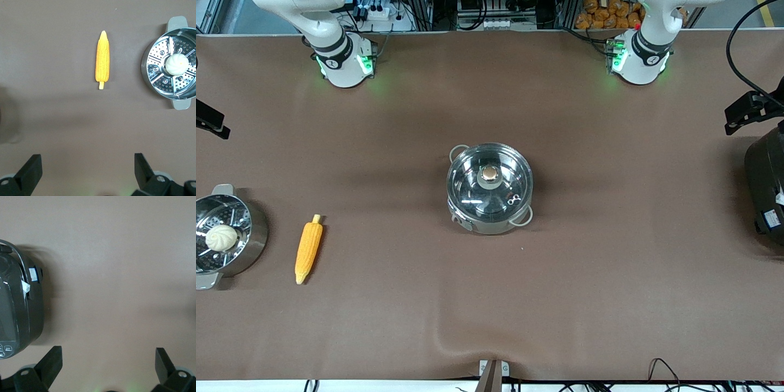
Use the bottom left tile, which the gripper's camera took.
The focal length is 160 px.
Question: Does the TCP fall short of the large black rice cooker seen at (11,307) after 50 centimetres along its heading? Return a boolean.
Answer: False

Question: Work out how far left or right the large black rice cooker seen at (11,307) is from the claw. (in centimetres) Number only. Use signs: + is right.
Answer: -30.9

